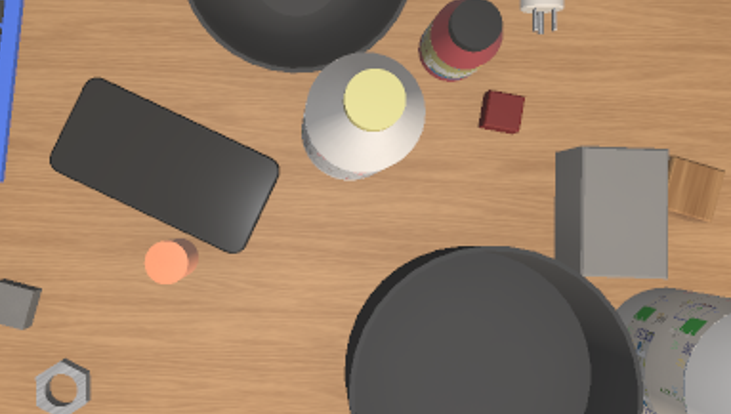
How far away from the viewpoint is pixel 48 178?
734 mm

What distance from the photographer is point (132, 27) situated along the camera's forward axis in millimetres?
739

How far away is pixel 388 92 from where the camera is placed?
542mm

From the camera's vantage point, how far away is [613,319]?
2.194 ft

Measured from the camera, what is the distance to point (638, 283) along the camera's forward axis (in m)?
0.762

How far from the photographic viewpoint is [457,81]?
75.4cm

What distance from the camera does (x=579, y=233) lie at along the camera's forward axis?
0.694 metres
